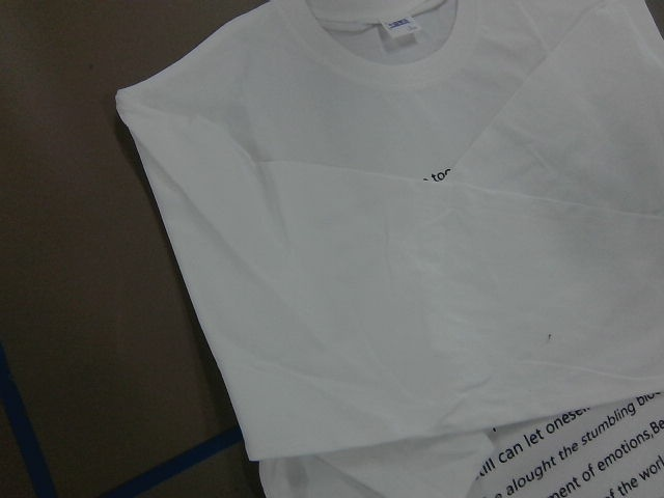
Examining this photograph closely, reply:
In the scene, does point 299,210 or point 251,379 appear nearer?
point 251,379

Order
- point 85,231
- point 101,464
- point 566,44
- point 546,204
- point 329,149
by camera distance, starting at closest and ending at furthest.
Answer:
1. point 101,464
2. point 85,231
3. point 329,149
4. point 546,204
5. point 566,44

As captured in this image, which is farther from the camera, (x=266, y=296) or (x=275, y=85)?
(x=275, y=85)

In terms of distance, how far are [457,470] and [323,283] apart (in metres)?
0.15

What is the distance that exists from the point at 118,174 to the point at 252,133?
100mm

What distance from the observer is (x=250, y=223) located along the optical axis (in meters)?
0.34

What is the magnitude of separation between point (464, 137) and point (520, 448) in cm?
24.3

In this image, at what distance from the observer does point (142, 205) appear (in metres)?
0.33

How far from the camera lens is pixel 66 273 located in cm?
31.2

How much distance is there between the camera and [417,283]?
35.7 cm

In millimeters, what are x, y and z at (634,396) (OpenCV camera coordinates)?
(229, 110, 364)

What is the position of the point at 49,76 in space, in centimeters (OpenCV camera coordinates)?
(-20.4, -12.6, 34.5)

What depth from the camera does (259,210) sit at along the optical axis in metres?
0.35

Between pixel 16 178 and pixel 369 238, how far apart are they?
9.66 inches

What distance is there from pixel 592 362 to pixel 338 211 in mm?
225

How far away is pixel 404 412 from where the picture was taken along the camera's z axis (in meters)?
0.33

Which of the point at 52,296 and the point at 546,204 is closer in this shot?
the point at 52,296

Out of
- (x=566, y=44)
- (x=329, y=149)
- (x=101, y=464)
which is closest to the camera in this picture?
(x=101, y=464)

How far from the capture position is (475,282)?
36.7 centimetres

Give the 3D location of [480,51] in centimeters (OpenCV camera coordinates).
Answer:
(13.3, -18.0, 43.2)

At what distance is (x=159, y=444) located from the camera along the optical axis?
296mm

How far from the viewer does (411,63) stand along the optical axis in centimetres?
41.2

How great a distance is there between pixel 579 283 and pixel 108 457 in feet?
1.17
